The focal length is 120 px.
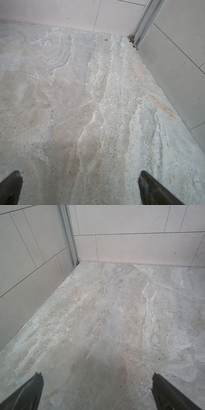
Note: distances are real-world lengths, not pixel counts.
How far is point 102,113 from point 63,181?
4.49 inches

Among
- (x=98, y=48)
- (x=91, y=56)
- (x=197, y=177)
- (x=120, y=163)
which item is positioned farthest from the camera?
(x=98, y=48)

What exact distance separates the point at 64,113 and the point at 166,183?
169mm

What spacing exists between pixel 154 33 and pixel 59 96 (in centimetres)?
36.7

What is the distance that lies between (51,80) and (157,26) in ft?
1.185

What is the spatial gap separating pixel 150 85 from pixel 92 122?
180 millimetres

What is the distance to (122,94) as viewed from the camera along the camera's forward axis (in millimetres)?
259

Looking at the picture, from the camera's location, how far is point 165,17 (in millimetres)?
391

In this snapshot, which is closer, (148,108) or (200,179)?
(200,179)

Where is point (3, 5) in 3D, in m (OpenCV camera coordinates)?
(-0.264, -0.242, 0.285)

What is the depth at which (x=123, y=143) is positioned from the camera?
19.3 centimetres

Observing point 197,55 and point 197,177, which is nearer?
point 197,177

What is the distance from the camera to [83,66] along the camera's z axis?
0.883 ft

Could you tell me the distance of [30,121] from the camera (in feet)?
0.513

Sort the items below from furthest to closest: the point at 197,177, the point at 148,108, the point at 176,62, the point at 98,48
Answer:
1. the point at 176,62
2. the point at 98,48
3. the point at 148,108
4. the point at 197,177

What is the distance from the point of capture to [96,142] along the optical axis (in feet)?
0.580

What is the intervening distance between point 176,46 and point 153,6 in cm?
14.2

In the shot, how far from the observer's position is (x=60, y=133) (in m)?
0.163

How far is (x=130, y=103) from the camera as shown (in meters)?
0.251

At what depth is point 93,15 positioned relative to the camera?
38.6 centimetres

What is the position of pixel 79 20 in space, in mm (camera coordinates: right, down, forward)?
(-76, -238, 379)

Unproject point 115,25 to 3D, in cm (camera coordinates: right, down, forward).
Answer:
(3.6, -24.0, 43.2)

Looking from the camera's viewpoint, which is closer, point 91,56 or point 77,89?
point 77,89
